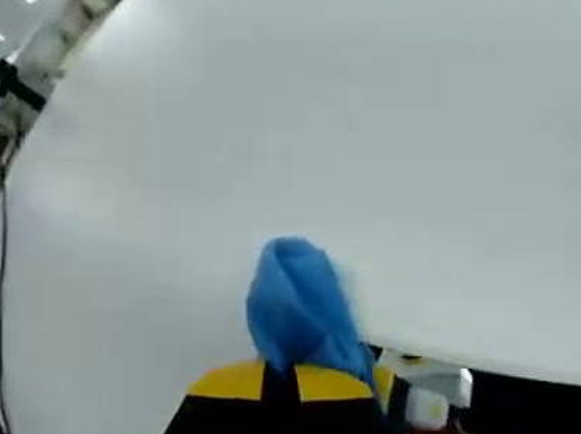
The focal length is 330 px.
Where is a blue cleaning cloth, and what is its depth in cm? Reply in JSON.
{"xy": [301, 324], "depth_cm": 10.9}
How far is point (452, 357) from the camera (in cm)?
10.8
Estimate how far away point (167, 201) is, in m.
0.21
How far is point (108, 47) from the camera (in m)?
0.42
